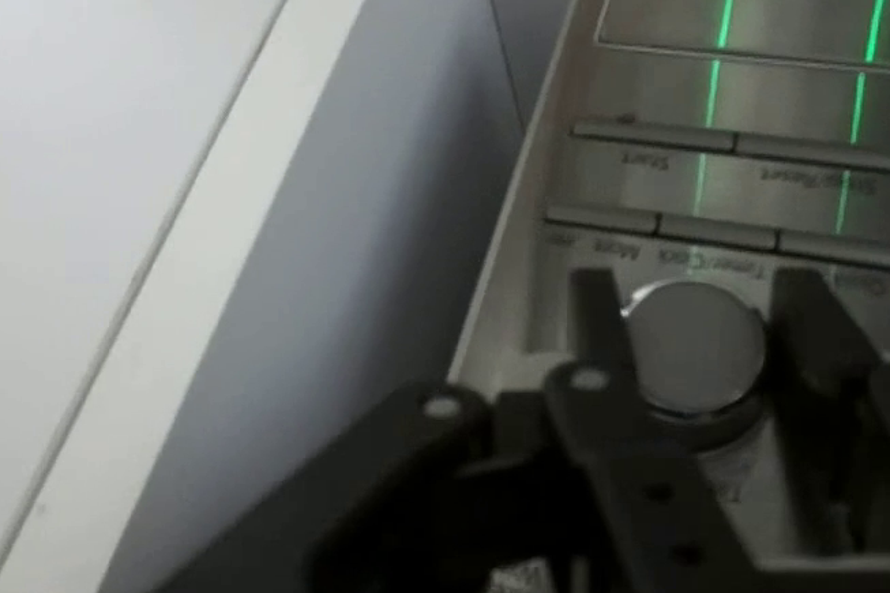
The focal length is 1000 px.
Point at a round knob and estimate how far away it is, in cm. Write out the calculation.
Location: (698, 342)
Endpoints: (685, 281), (713, 414)
Span in the image = √((713 − 685)² + (414 − 281)²) = 136 px
Real span ≈ 2.4 cm
Distance = focal length × real span / span in the image = 1000 × 2.4 / 136 = 17.6 cm
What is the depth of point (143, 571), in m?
0.173
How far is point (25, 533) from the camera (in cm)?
17.0
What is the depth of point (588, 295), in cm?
15.7
